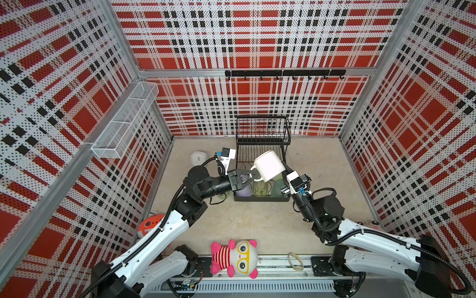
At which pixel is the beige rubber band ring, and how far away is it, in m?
(297, 268), 0.733 m
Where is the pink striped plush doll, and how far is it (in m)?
(242, 259), 0.702 m
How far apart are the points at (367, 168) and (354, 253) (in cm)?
56.7
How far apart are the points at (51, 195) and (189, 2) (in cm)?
80.0
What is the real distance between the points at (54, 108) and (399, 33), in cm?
129.5
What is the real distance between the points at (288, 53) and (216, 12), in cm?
35.9
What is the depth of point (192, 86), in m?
0.990
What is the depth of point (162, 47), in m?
0.835
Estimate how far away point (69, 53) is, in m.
0.580
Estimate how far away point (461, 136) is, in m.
0.568
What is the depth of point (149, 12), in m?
0.736
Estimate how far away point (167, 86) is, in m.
0.988
